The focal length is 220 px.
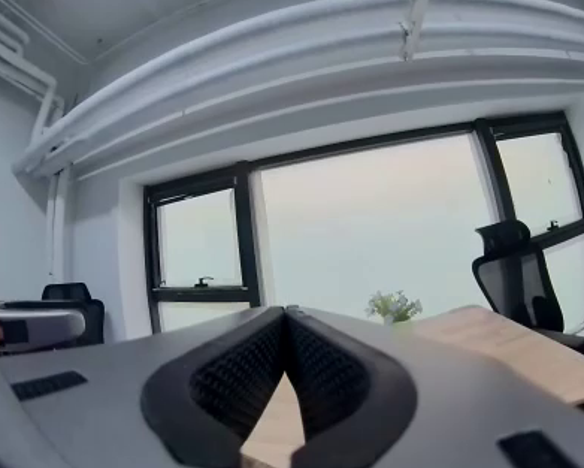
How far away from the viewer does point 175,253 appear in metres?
1.674

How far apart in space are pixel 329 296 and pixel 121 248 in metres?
1.493

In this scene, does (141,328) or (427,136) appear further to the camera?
(141,328)

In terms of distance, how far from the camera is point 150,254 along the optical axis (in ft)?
5.419

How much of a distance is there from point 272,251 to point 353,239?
0.533 metres

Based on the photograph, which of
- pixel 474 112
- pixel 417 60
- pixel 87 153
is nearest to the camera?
pixel 417 60

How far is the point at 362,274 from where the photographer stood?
1385 millimetres

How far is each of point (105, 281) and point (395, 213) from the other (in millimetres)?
2117

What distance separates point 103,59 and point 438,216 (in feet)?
11.282

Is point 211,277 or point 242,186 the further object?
point 211,277

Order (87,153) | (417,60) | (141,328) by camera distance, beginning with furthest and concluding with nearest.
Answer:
(141,328) > (87,153) > (417,60)

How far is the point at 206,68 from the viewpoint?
32.37 inches

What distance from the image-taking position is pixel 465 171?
1240mm

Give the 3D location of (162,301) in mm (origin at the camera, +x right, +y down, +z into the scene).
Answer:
(-1025, 563, 1652)

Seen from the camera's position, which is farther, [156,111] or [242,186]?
[242,186]

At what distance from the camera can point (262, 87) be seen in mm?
1008

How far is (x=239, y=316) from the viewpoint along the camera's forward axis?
10.4 cm

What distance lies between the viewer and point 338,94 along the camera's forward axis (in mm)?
1086

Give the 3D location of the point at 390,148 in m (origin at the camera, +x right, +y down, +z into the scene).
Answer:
(0.656, -0.545, 1.346)

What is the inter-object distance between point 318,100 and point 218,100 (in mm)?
565

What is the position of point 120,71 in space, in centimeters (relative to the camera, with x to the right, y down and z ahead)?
(-161.0, -145.0, 143.0)

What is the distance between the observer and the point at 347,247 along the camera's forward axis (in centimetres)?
140.7

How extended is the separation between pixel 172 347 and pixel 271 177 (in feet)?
4.985
